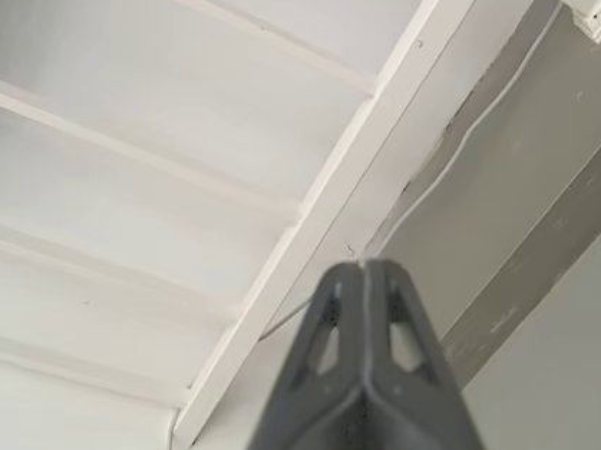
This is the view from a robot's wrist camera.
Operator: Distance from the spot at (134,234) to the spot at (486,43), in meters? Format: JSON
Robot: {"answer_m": 0.603}
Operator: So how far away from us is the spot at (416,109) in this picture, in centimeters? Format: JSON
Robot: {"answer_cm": 102.5}
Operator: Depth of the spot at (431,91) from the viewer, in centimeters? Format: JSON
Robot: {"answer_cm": 101.1}
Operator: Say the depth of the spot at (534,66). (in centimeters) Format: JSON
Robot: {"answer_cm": 86.1}
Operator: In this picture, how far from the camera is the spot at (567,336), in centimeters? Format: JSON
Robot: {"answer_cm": 73.5}
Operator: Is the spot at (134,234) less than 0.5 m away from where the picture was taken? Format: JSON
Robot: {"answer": false}
